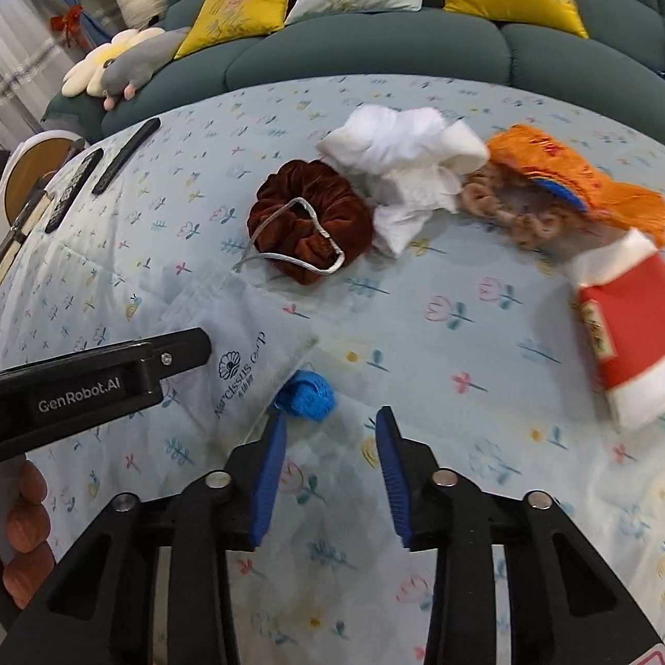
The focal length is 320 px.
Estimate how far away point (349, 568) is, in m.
0.12
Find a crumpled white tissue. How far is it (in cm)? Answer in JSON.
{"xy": [408, 157], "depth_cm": 14.9}
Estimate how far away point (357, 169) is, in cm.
16.7
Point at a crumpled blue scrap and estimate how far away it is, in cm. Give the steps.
Position in the image: (307, 393)
Edges: (285, 384), (333, 409)
Size in pixels = sqrt((333 - 285)^2 + (409 - 384)^2) = 54 px
Physical size: about 2.3 cm
Distance = focal length * physical size / size in pixels = 320 * 2.3 / 54 = 13.6 cm
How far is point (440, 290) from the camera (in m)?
0.16
